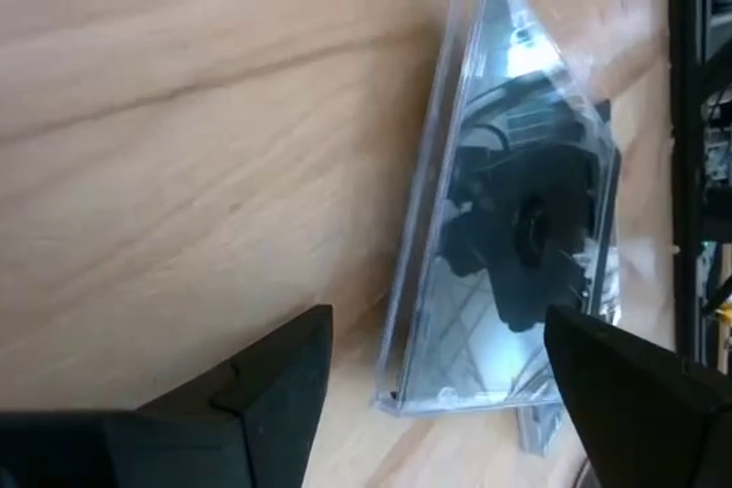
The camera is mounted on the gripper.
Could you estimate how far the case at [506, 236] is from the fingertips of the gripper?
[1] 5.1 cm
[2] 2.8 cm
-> 1
